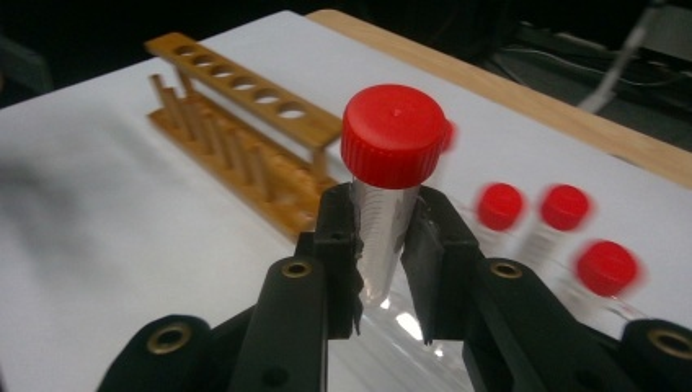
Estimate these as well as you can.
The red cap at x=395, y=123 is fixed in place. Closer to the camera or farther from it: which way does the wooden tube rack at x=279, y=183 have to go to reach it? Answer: Closer
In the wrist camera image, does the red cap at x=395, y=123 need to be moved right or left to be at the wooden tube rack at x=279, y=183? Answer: Left
